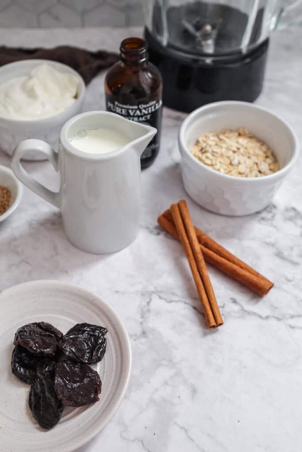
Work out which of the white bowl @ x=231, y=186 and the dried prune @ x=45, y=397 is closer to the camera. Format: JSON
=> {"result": "dried prune"}
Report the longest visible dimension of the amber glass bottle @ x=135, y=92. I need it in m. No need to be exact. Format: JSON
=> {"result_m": 0.09}
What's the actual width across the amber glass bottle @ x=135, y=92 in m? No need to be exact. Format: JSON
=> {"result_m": 0.04}
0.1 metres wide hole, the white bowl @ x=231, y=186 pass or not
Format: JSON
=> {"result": true}
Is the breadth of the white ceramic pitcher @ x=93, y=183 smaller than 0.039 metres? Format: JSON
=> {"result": false}
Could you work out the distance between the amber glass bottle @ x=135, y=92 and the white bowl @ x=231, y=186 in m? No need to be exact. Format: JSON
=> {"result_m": 0.10}
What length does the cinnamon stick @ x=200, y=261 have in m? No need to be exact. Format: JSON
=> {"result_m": 0.09}
